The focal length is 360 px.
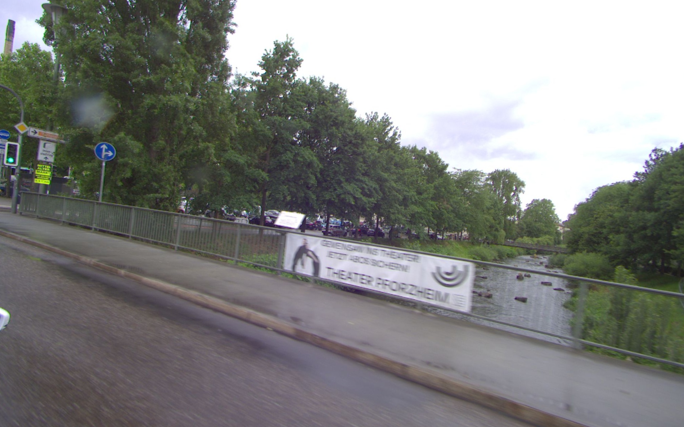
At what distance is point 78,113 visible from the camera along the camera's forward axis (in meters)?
15.7

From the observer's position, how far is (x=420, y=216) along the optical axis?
5051 centimetres

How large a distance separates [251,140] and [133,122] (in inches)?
361

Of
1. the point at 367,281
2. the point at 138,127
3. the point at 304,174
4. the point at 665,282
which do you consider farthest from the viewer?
the point at 665,282

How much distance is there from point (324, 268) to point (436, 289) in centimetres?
233

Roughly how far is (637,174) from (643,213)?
56.4 ft

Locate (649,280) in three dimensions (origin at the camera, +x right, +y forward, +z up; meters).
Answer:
(39.86, 45.59, -8.35)

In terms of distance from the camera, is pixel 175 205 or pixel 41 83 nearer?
pixel 41 83

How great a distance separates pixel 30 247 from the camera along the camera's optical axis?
28.9 feet

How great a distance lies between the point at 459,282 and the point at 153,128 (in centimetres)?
1889

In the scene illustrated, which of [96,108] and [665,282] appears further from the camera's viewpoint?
[665,282]

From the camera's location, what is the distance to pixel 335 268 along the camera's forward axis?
7.16 m

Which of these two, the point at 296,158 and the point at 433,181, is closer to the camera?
the point at 296,158

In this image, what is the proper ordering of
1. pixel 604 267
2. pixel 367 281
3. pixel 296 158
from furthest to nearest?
pixel 604 267
pixel 296 158
pixel 367 281

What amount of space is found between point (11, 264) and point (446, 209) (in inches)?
2228

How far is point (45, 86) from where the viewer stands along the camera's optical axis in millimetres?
15300

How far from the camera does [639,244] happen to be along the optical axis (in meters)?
36.6

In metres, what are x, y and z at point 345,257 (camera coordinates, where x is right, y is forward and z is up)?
(0.08, 7.02, -0.83)

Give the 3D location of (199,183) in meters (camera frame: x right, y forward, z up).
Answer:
(-10.64, 26.67, 2.15)

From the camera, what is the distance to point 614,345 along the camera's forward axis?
51.4 feet

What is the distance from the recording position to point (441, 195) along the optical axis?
57817 mm

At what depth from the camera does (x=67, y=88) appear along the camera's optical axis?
15.1 metres

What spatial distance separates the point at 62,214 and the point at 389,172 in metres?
29.6
